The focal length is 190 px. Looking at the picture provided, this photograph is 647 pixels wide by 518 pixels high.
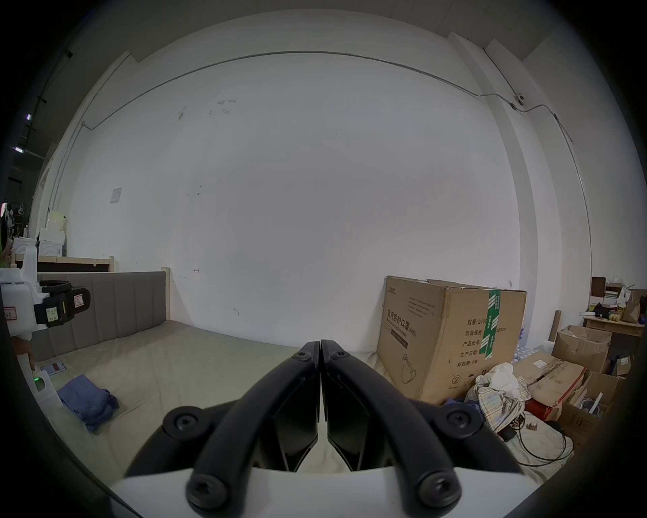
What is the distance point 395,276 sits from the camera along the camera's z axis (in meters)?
1.152

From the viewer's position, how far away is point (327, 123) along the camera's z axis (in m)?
1.175

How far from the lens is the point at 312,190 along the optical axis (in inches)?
45.67

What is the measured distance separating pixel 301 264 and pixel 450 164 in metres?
1.381

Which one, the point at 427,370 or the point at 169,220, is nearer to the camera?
the point at 427,370

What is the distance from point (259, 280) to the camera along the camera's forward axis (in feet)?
3.740

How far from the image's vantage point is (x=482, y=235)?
1.172 meters

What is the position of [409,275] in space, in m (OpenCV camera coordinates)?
(0.553, 0.101, 1.155)

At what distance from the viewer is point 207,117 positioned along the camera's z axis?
1159 mm

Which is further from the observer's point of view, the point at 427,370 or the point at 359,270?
the point at 359,270

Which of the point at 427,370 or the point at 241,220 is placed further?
the point at 241,220

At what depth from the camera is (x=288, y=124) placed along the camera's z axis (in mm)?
1170

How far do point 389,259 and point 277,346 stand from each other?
2.887ft

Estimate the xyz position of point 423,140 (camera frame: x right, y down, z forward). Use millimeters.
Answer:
(785, -937, 1182)

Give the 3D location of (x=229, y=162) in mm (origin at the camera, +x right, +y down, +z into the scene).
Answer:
(-677, -696, 1153)

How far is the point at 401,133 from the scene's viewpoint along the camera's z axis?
1180 mm

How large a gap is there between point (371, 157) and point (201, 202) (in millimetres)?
1234

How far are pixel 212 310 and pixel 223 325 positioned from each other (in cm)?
12.7

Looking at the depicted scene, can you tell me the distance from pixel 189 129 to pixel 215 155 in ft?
1.726

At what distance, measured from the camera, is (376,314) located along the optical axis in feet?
3.776

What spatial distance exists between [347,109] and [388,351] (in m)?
1.694
